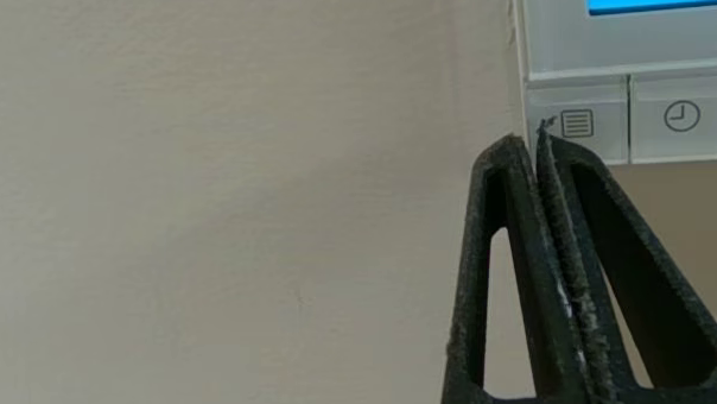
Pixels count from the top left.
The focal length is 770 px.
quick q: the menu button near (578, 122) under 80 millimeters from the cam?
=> no
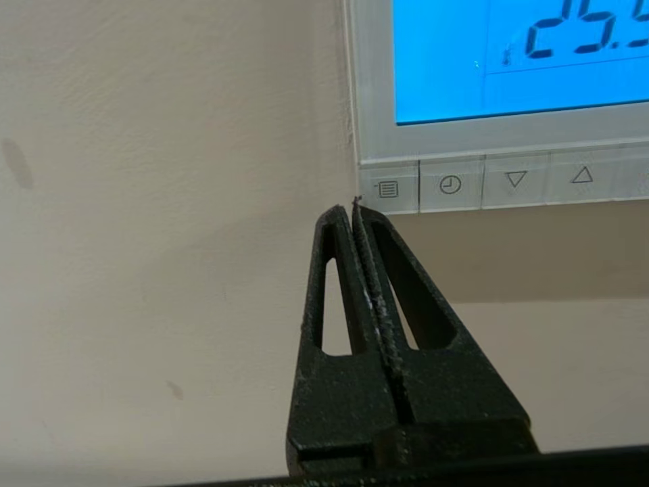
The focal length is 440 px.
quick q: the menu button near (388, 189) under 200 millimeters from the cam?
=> yes
